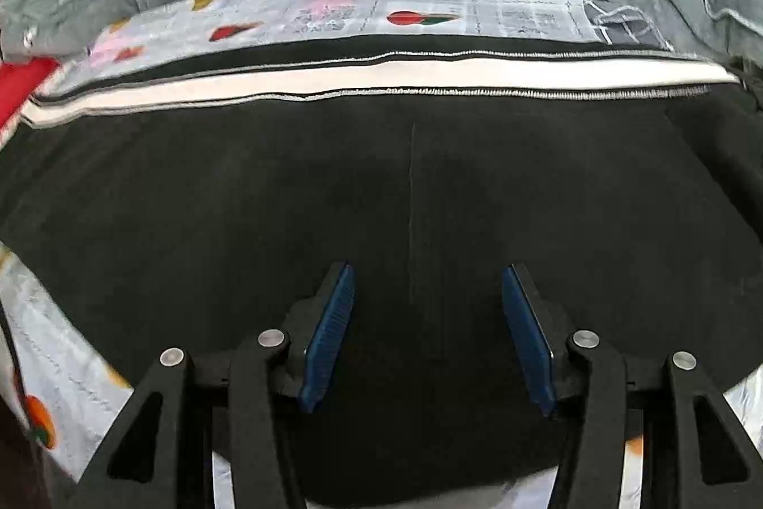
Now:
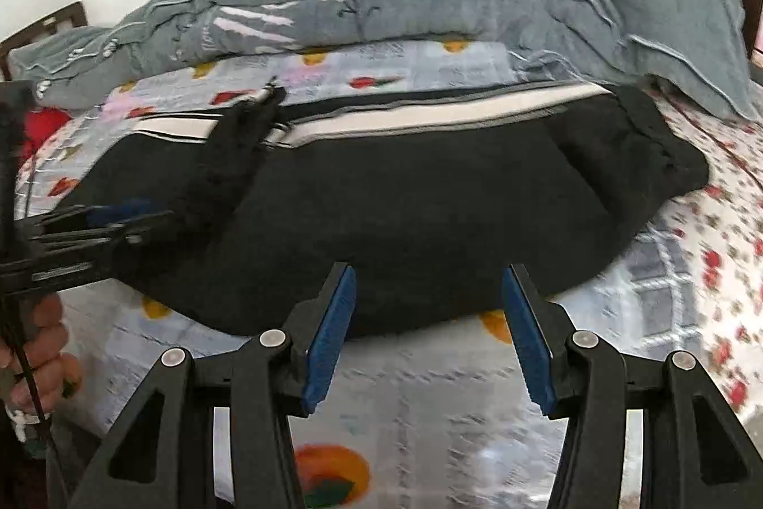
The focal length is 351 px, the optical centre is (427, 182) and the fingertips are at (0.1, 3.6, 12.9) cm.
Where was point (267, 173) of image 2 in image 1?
[275, 132]
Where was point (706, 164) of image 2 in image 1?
out of view
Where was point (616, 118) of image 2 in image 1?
[759, 123]
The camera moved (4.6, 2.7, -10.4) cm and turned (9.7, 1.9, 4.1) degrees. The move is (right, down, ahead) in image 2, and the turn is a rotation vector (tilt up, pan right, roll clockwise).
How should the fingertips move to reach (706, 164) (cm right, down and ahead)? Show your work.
Match in image 1: out of view, so can't triangulate
Depth by eye ≈ 21.5 cm
Right of the camera ≈ 22.3 cm
Down from the camera ≈ -1.5 cm
Offset = (right, down, depth) − fingertips = (22.3, -1.5, 21.5) − (0.1, 3.6, 12.9) = (22.2, -5.1, 8.6) cm
Between the fingers? no
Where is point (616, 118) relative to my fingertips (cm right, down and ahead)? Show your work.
Match in image 1: (759, 123)
Lens distortion: too large to triangulate
Depth by eye ≈ 26.1 cm
Right of the camera ≈ 15.8 cm
Down from the camera ≈ -5.3 cm
Offset = (right, down, depth) − fingertips = (15.8, -5.3, 26.1) − (0.1, 3.6, 12.9) = (15.7, -8.9, 13.2) cm
Between the fingers? no
